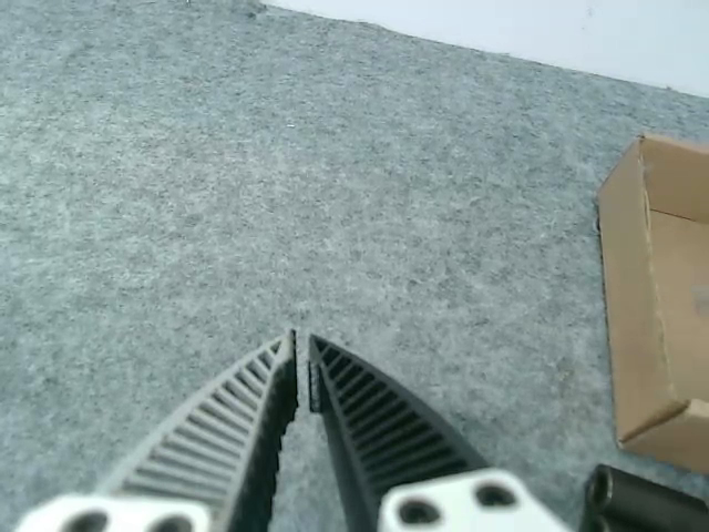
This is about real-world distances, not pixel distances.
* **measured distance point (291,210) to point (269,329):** 3 in
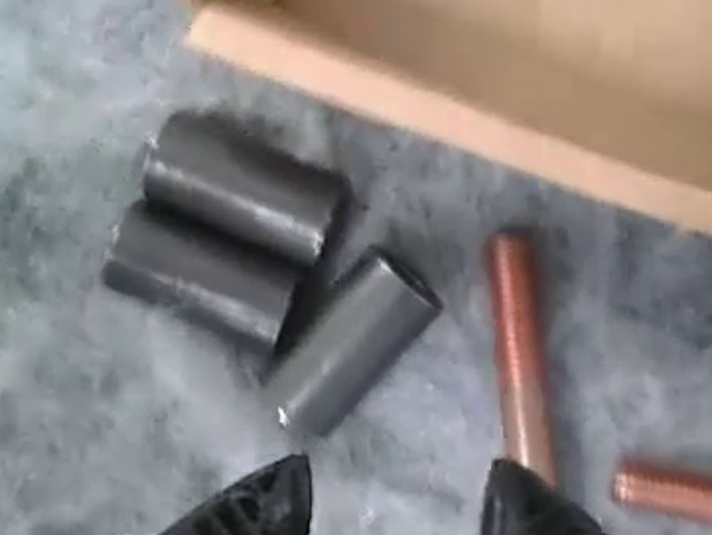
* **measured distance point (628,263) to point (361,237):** 2 in
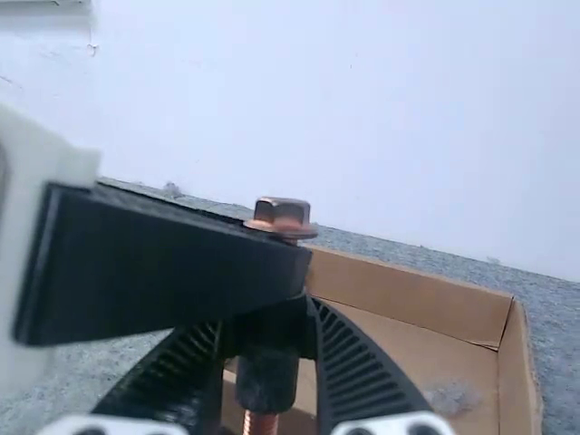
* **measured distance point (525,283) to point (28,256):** 16 in
